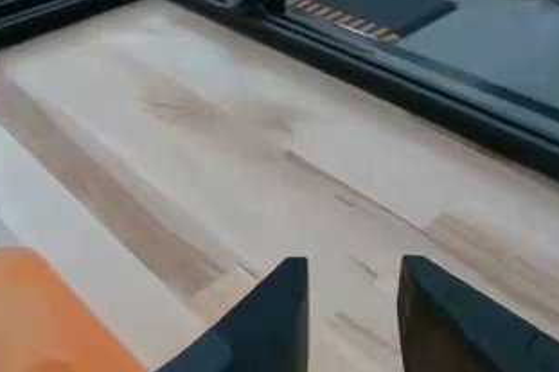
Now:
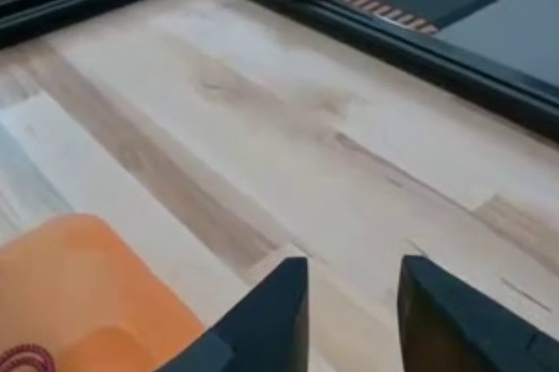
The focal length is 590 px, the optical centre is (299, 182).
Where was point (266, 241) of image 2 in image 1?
[213, 265]
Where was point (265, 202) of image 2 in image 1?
[213, 224]
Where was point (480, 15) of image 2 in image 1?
[440, 23]
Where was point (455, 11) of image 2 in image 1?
[416, 20]
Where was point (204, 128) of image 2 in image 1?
[152, 148]
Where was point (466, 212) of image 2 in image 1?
[416, 230]
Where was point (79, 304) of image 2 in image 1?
[16, 339]
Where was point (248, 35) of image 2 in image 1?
[200, 51]
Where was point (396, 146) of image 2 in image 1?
[346, 163]
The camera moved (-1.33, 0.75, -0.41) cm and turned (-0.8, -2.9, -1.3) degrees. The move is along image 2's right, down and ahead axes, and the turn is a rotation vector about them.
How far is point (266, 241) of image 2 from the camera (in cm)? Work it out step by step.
Match in image 1: (213, 265)
Lens distortion: small
Without the rotation = (213, 265) rotated by (0.8, 2.9, 1.3) degrees = (242, 255)
Disparity in x = 242 − 266 = -24 px
Pixels from centre = 242 − 299 = -57 px
Depth = (focal length × move right − pixels from centre × move ahead) / disparity = (590 × (-1.33) − (-57) × (-0.41)) / (-24) = (-784.7 − 23.37) / (-24) = -808.07 / (-24) = 33.7 cm
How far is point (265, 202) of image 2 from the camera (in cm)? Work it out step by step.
Match in image 1: (213, 224)
Lens distortion: small
Without the rotation = (213, 224) rotated by (0.8, 2.9, 1.3) degrees = (243, 214)
Disparity in x = 243 − 265 = -22 px
Pixels from centre = 243 − 299 = -56 px
Depth = (focal length × move right − pixels from centre × move ahead) / disparity = (590 × (-1.33) − (-56) × (-0.41)) / (-22) = (-784.7 − 22.96) / (-22) = -807.66 / (-22) = 36.7 cm
